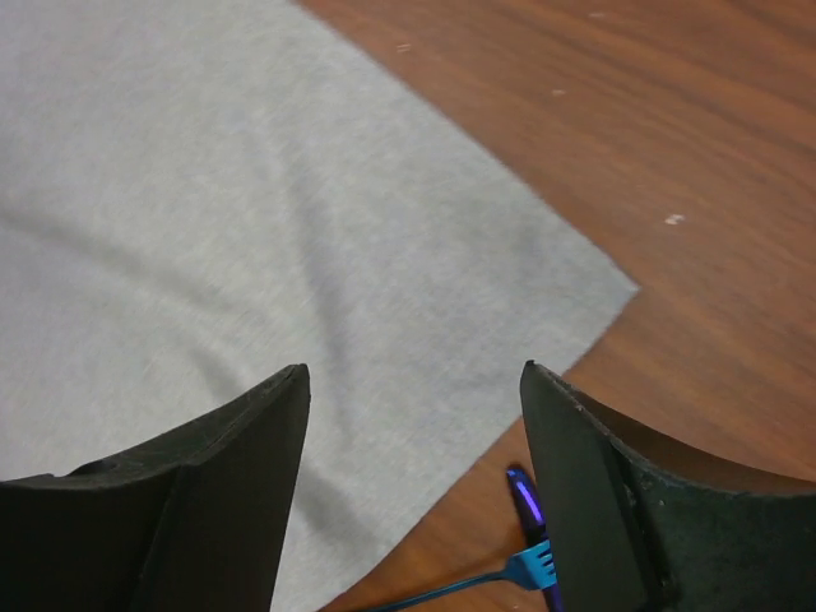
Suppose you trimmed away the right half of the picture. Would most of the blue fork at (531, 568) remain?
No.
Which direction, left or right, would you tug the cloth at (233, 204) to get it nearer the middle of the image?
Right.
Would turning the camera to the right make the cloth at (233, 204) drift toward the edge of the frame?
Yes.
